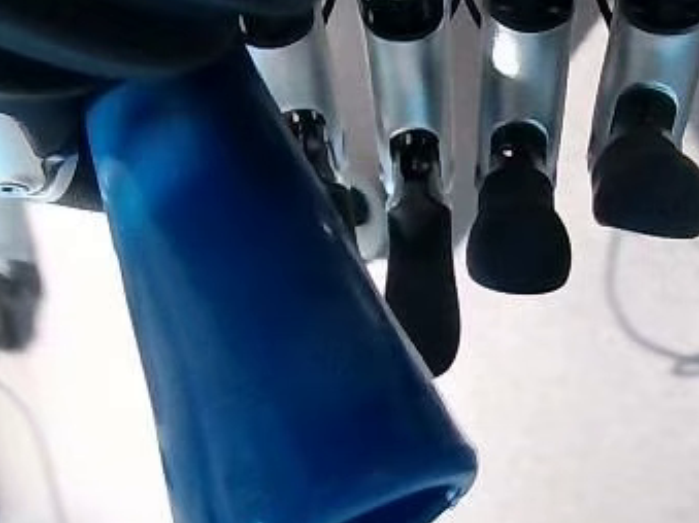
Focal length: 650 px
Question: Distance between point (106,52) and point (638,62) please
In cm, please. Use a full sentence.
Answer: Going straight from point (106,52) to point (638,62) covers 9.4 cm.

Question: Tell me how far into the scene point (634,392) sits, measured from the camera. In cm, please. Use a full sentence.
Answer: The distance between the lens and point (634,392) is 49.2 cm.

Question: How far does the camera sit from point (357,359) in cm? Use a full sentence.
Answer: The z-distance from the camera to point (357,359) is 8.8 cm.

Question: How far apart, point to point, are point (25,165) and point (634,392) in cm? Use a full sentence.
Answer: The 3D distance between point (25,165) and point (634,392) comes to 47.7 cm.

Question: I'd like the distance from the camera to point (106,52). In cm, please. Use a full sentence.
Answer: Along the camera's viewing axis, point (106,52) is 7.2 cm out.

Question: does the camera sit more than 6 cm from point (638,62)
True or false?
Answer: True.

